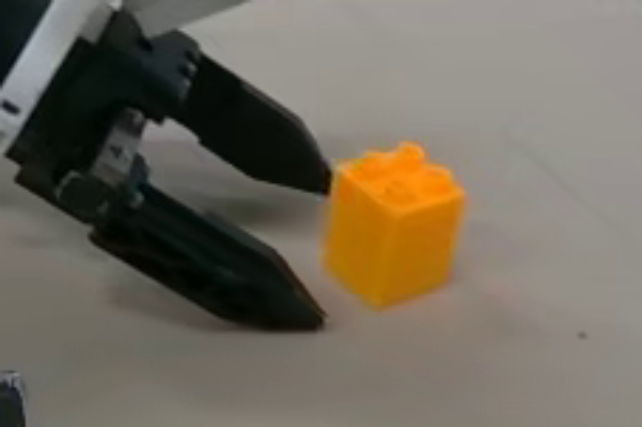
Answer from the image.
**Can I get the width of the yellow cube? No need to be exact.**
0.04 m

